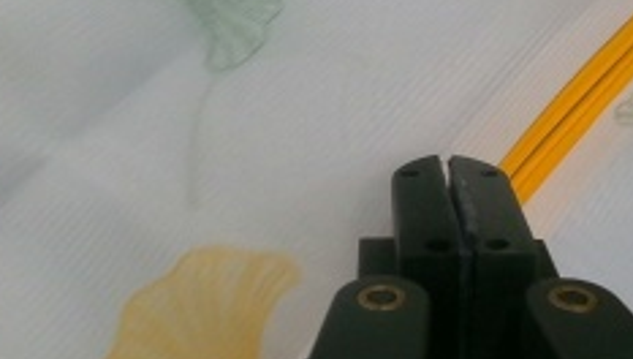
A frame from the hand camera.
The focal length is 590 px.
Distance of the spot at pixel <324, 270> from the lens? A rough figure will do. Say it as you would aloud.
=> four inches
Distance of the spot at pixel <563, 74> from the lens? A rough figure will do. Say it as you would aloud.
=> five inches
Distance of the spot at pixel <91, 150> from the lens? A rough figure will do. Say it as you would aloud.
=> five inches
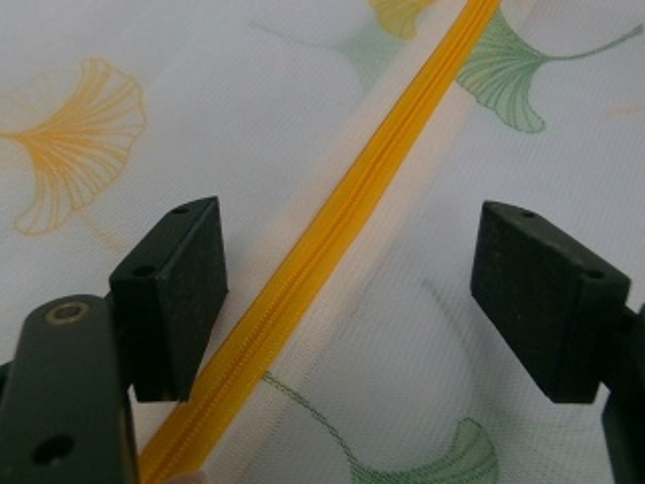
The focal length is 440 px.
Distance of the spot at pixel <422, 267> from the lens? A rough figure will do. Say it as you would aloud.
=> five inches
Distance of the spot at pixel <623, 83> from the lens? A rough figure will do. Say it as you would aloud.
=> five inches
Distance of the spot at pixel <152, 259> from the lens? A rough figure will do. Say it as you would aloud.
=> three inches
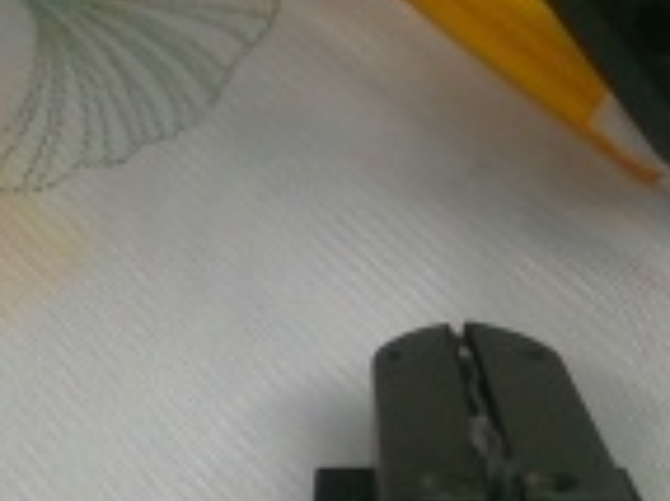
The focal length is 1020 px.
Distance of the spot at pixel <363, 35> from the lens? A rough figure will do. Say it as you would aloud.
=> six inches
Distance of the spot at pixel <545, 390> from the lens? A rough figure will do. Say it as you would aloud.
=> three inches
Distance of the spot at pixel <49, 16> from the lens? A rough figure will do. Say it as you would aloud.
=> six inches
